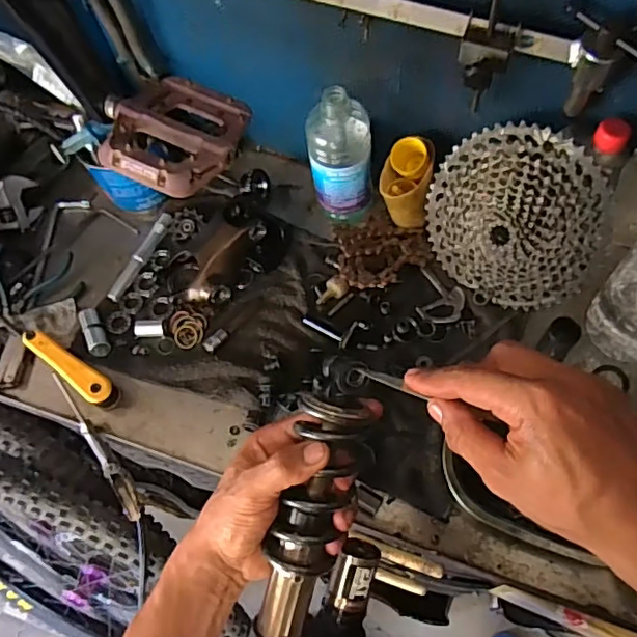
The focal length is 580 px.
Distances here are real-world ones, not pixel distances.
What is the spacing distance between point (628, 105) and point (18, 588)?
1.397m

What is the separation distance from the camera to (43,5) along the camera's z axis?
0.405 m

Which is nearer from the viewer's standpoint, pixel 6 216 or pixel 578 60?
pixel 578 60

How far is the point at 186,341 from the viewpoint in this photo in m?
0.689

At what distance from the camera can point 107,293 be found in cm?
73.4

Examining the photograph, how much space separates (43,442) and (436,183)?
684mm

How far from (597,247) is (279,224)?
0.368 metres

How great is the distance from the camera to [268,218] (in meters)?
0.739

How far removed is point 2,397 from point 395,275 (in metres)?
0.477

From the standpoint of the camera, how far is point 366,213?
746 mm

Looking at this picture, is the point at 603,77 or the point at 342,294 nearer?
the point at 603,77

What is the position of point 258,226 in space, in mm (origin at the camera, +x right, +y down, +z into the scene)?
(-68, -105, 691)

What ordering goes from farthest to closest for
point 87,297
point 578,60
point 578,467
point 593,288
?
1. point 87,297
2. point 593,288
3. point 578,60
4. point 578,467

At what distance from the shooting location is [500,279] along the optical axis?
65.0 centimetres

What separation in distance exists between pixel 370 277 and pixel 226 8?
319mm

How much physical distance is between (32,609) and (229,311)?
3.352ft

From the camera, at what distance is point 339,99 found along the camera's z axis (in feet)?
2.045

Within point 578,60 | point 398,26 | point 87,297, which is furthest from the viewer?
point 87,297

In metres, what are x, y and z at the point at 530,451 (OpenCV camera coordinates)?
(0.109, 0.069, 0.290)

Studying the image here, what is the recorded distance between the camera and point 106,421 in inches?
25.97

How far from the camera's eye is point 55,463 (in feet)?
2.928

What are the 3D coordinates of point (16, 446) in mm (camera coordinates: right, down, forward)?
(-455, 196, 892)
